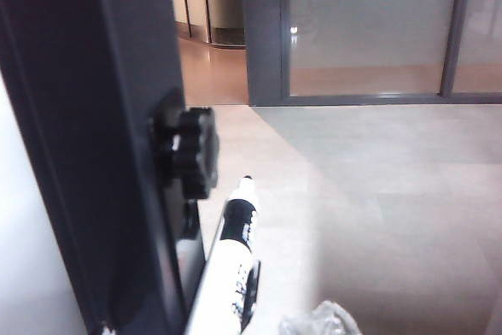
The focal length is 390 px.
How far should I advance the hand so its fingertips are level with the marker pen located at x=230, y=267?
About 1 in.
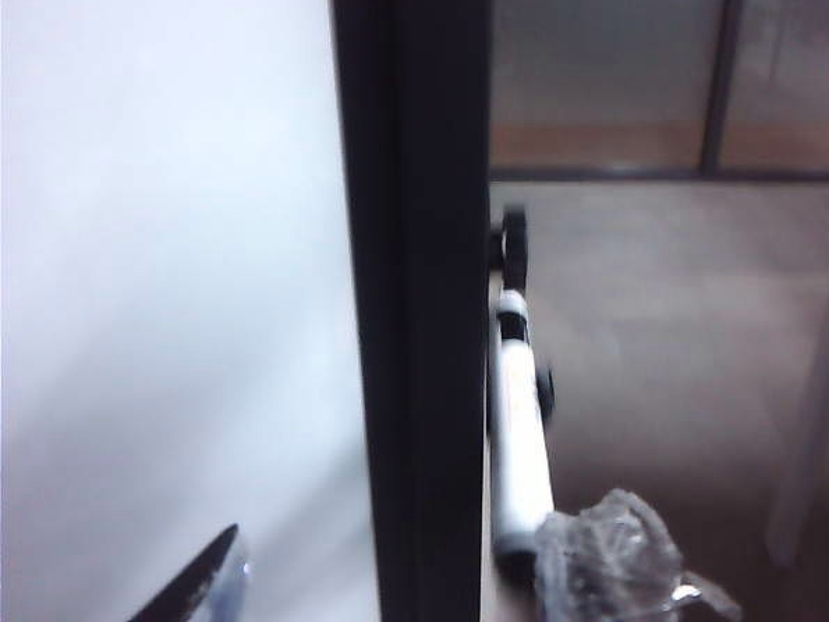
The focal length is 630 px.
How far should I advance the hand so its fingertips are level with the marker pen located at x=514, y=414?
About 3 in.
